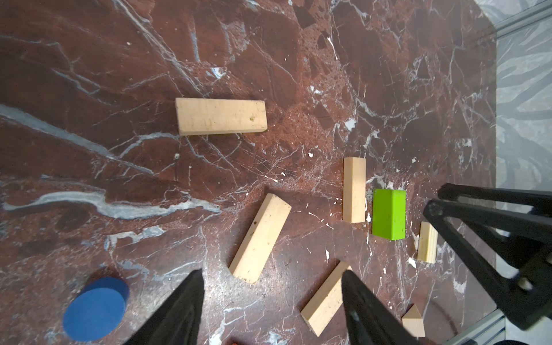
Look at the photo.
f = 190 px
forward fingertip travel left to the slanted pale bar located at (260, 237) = 73mm
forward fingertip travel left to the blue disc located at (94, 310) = 13mm
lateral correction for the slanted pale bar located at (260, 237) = Left
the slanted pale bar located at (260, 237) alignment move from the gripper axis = 12mm to the left, then 43mm down
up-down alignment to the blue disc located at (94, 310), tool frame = 41mm down
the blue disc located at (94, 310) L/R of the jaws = Left
